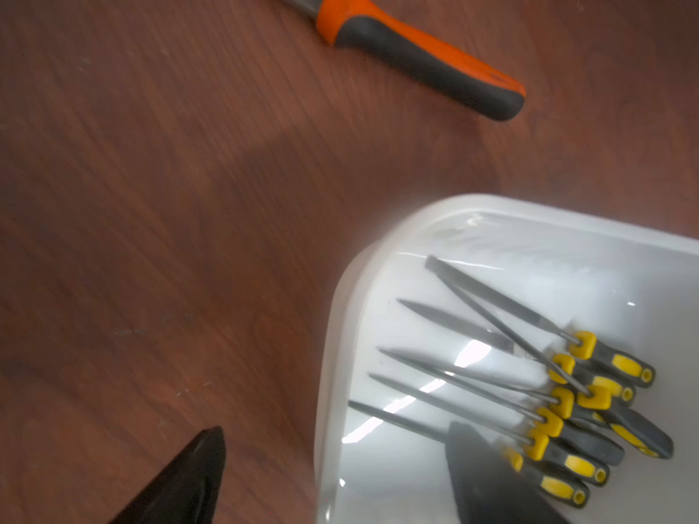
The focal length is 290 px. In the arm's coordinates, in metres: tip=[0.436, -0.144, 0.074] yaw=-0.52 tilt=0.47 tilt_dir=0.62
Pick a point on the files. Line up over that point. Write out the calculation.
Files: pixel (514, 386)
Spot straight below the gripper: (316, 362)
Offset right in the picture ≈ 0.121 m
Offset up in the picture ≈ -0.023 m
Picture right, in the arm's axes = (cos(yaw), sin(yaw)) = (cos(-0.52), sin(-0.52)) = (0.868, -0.497)
Picture up, in the arm's axes = (-sin(yaw), cos(yaw)) = (0.497, 0.868)
Move = offset right · picture right + offset up · picture up = 0.121 · (0.868, -0.497) + (-0.023) · (0.497, 0.868) = (0.094, -0.080) m
Target = tip + move = (0.436, -0.144) + (0.094, -0.080) = (0.530, -0.224) m
Distance to move = √(0.094² + (-0.080)²) = 0.123 m
Already lined up (within 0.02 m)? 0.123 ≥ 0.02, so no
